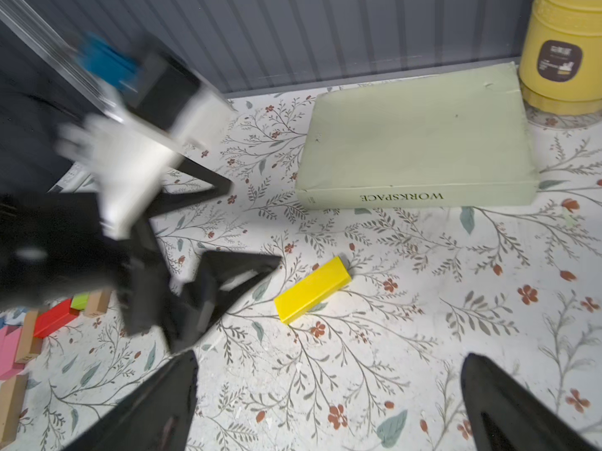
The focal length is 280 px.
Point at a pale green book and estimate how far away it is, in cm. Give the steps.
Pixel: (417, 137)
Endpoints: (299, 166), (529, 132)
Span in the image = √((529 - 299)² + (166 - 132)²) = 232 px
Physical span ≈ 27.1 cm
Depth = focal length × physical span / span in the image = 280 × 27.1 / 232 = 32.7 cm
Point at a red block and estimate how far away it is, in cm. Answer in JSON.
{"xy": [54, 319], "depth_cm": 41.1}
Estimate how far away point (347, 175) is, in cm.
35.1
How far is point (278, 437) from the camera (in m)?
0.269
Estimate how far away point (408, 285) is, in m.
0.302
